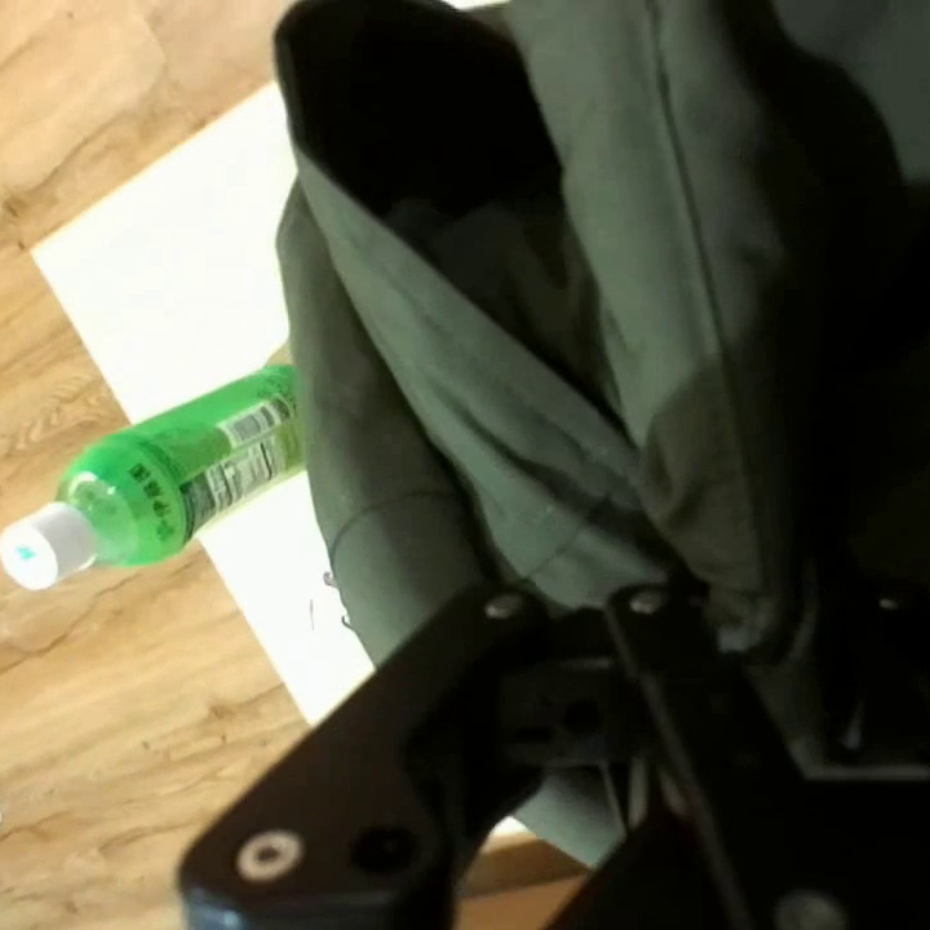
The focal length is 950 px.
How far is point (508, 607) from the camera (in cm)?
12.1
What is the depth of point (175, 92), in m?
1.039
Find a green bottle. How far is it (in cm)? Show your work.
Position in the image: (195, 460)
Edge pixels: (130, 426), (182, 547)
Apparent span = √((182 - 130)² + (547 - 426)²) = 132 px
Actual span ≈ 6.4 cm
Depth = focal length × actual span / apparent span = 950 × 6.4 / 132 = 46.1 cm
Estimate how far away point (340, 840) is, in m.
0.085
